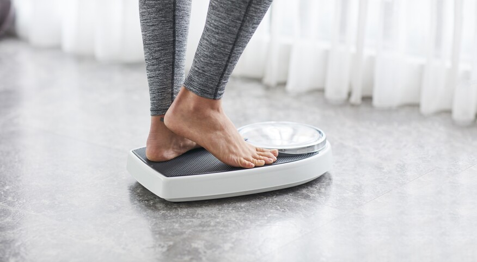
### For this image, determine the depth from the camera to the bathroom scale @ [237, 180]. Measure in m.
1.60

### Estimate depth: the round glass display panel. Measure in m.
1.75

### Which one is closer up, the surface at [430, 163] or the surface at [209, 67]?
surface at [209, 67]

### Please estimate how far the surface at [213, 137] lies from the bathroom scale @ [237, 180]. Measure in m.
0.09

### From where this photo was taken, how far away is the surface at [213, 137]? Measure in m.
1.60

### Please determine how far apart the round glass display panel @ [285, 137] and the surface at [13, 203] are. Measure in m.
0.54

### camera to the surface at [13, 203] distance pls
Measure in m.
1.60

